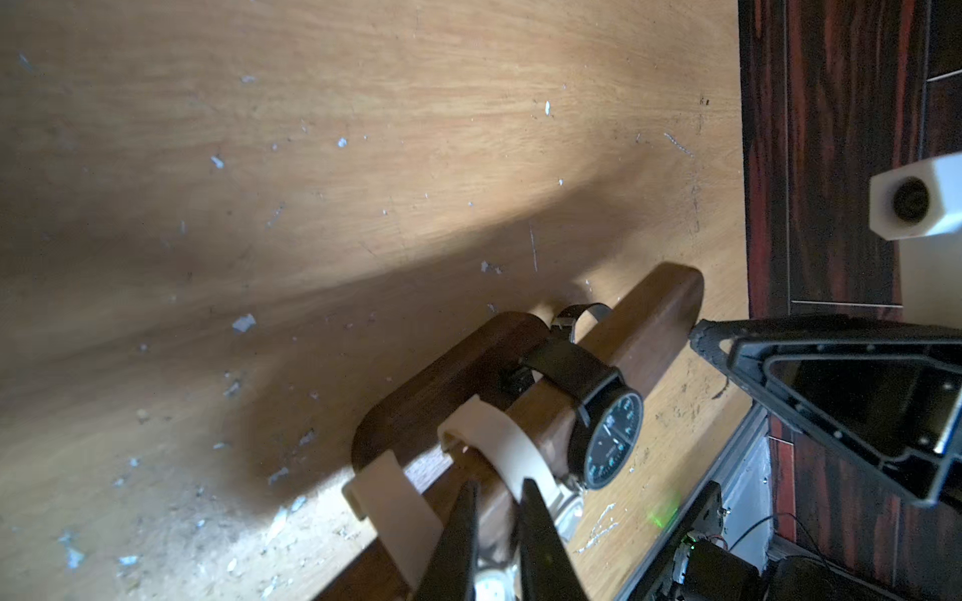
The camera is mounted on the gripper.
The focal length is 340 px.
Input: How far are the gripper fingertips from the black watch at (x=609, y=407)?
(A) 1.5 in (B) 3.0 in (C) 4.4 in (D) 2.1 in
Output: (D)
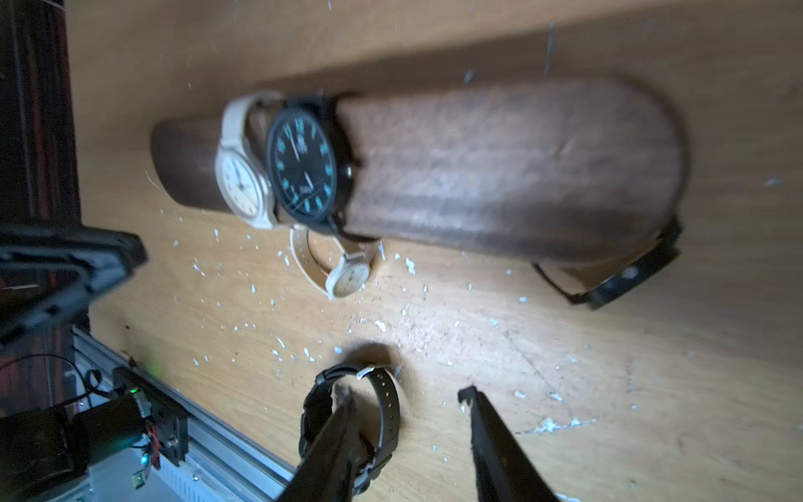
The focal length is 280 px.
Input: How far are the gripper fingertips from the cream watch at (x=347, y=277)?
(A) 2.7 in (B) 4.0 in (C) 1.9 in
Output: (B)
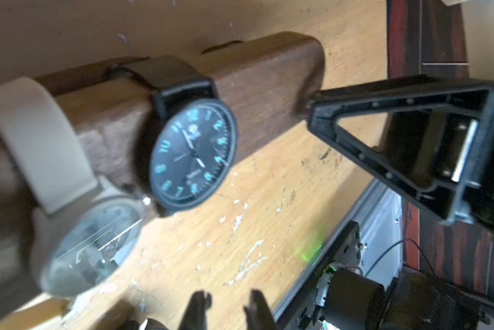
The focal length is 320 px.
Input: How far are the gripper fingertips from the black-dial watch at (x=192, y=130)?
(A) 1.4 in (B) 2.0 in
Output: (B)
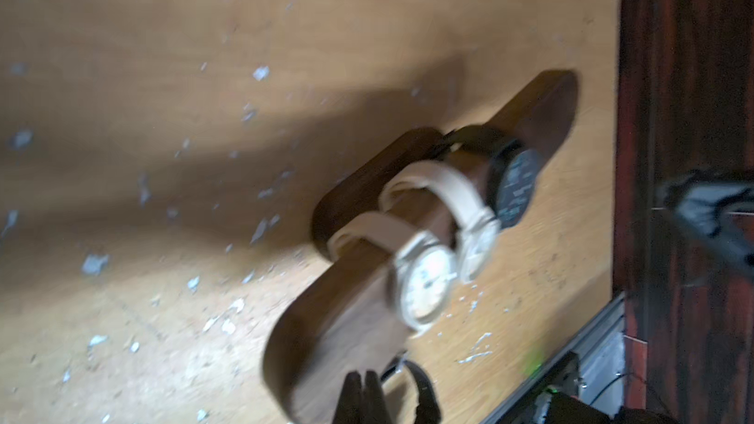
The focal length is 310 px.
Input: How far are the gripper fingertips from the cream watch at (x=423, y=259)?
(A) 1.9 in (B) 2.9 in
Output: (A)
